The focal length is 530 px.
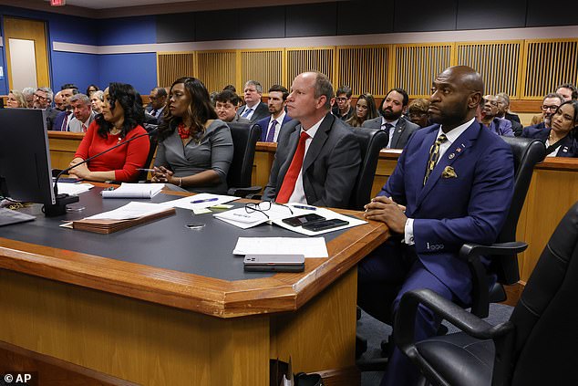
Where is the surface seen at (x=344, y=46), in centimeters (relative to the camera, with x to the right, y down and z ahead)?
(94, -249, 900)

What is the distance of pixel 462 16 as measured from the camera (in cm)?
805

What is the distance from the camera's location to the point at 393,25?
8.56m

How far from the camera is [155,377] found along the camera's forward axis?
1460 millimetres

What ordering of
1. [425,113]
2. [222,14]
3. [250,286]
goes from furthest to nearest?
[222,14] → [425,113] → [250,286]

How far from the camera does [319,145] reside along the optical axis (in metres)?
2.51

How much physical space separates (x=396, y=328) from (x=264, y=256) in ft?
1.41

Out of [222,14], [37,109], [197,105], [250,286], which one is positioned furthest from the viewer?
[222,14]

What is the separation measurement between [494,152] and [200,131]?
5.85 ft

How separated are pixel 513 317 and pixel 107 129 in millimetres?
2879

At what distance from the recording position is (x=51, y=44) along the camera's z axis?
10469 millimetres

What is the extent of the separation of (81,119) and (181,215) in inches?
145

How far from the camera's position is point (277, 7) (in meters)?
9.35

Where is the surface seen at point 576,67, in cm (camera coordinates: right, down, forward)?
(414, -181, 757)

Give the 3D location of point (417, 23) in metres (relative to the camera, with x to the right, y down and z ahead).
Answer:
(2.04, -2.70, 8.38)

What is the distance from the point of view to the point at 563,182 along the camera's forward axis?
2795 millimetres

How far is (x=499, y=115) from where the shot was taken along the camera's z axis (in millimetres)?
6492

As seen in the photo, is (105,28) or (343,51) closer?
(343,51)

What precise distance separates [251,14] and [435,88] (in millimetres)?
8129

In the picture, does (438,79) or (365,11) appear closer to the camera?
(438,79)

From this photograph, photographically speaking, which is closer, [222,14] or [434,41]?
[434,41]

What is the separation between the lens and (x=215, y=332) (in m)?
1.33

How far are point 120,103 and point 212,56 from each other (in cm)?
715
